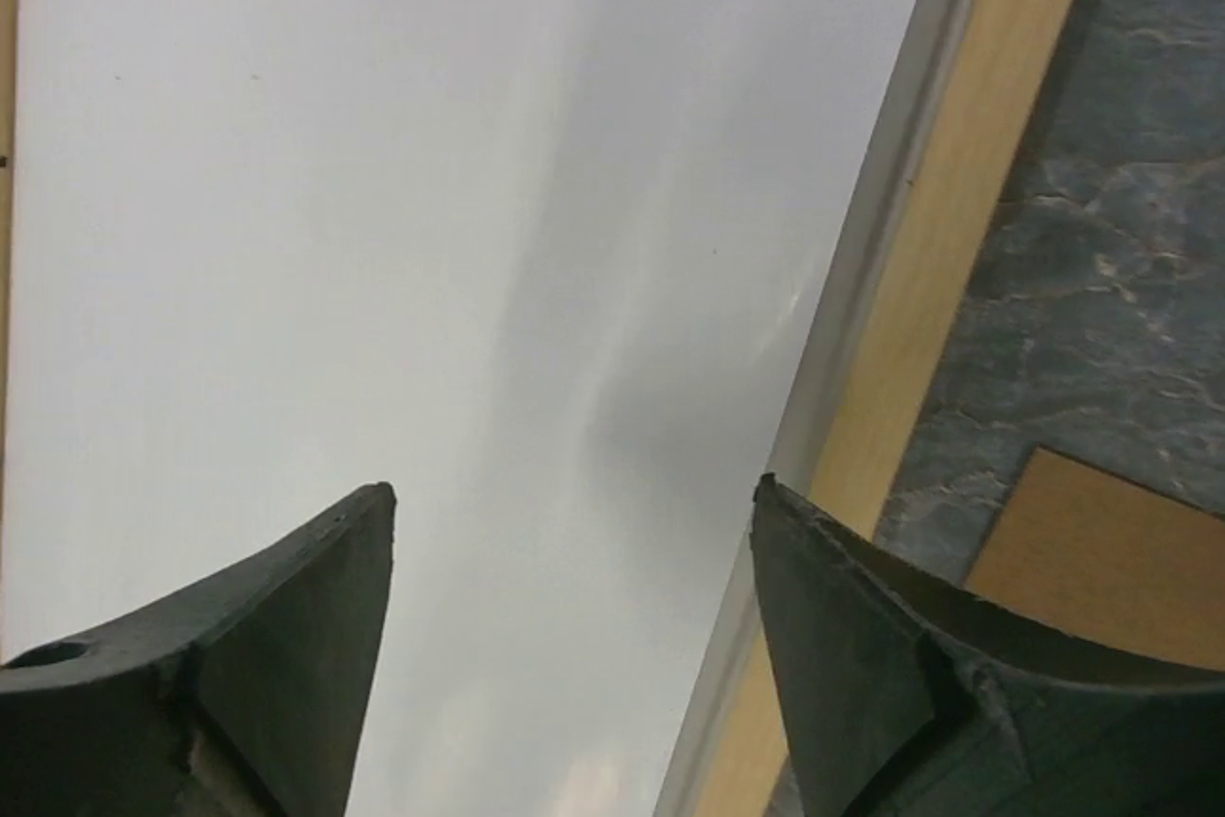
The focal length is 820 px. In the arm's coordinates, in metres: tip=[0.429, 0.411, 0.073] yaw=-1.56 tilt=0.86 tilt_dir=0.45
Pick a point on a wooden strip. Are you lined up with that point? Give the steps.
Wooden strip: pixel (937, 234)
Spot straight below the gripper: (682, 448)
Error right in the picture ≈ 0.058 m
Error up in the picture ≈ 0.049 m
Picture right, in the arm's axes = (cos(yaw), sin(yaw)) = (cos(-1.56), sin(-1.56)) = (0.011, -1.000)
Picture up, in the arm's axes = (-sin(yaw), cos(yaw)) = (1.000, 0.011)
Move = error right * picture right + error up * picture up = 0.058 * (0.011, -1.000) + 0.049 * (1.000, 0.011) = (0.050, -0.057) m
Target = tip + move = (0.429, 0.411) + (0.050, -0.057) = (0.479, 0.354) m
Length of the move = sqrt(0.050^2 + (-0.057)^2) = 0.076 m
Lined up (within 0.02 m)? 0.076 >= 0.02, so no
